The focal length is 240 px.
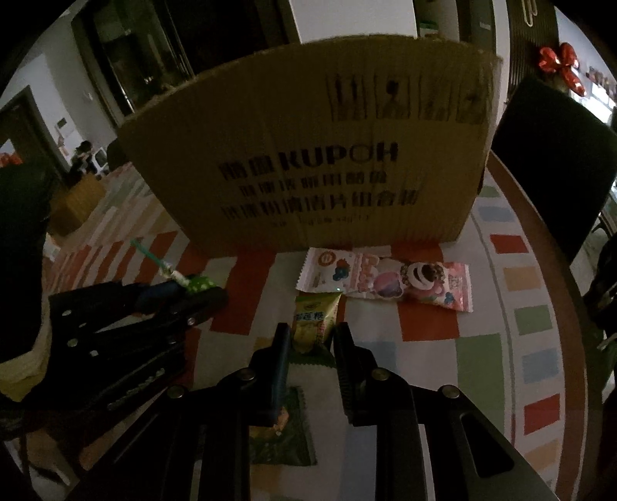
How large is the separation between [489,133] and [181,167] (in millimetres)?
183

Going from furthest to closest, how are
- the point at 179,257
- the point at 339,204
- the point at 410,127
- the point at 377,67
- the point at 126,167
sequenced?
the point at 126,167 → the point at 179,257 → the point at 339,204 → the point at 410,127 → the point at 377,67

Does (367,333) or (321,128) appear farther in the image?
(367,333)

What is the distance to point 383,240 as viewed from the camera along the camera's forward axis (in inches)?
7.01

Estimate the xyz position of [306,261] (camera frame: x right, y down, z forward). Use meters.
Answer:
(-0.004, -0.003, 0.181)

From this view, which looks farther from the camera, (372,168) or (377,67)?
(372,168)

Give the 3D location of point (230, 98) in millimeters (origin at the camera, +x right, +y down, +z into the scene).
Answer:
(-39, -81, 89)

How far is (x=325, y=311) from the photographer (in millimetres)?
121

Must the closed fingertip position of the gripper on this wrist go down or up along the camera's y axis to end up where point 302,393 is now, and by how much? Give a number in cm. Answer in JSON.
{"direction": "down", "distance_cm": 4.4}

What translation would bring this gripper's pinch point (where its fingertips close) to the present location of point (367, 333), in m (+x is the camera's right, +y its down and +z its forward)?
(0.035, 0.008, 0.020)

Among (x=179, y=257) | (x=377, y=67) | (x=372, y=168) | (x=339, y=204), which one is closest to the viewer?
(x=377, y=67)

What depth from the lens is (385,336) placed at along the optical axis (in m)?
0.14

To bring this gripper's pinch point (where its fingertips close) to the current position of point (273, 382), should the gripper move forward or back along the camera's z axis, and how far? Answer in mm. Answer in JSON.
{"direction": "back", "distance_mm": 54}

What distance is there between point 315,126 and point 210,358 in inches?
6.64

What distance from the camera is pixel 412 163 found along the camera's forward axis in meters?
0.12

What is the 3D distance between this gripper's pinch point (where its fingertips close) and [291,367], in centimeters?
3.8

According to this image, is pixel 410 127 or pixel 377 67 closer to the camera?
pixel 377 67

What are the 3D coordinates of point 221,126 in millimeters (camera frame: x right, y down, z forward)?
(-47, -73, 103)

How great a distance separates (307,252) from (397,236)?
2.90 inches

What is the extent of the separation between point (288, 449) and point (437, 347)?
0.371 ft

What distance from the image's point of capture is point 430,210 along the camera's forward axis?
0.14 m

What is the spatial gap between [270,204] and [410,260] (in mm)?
111

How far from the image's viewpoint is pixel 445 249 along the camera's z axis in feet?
0.56

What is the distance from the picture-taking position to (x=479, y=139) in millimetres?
92

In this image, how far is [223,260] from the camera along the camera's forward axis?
21.2 centimetres

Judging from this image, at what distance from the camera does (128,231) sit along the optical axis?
30.0 cm
